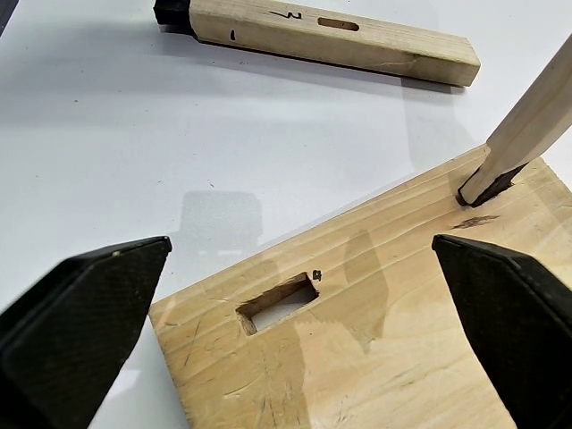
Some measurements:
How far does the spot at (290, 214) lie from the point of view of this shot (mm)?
About 165 millimeters.
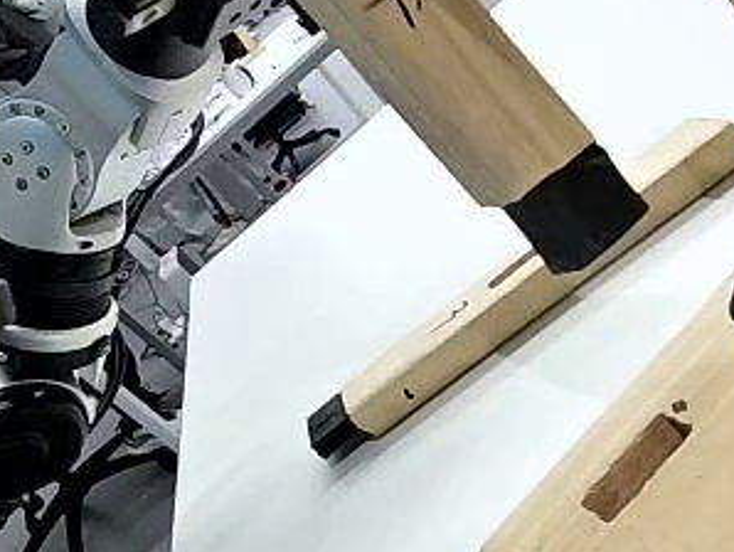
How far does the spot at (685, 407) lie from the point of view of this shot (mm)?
About 215 millimeters.
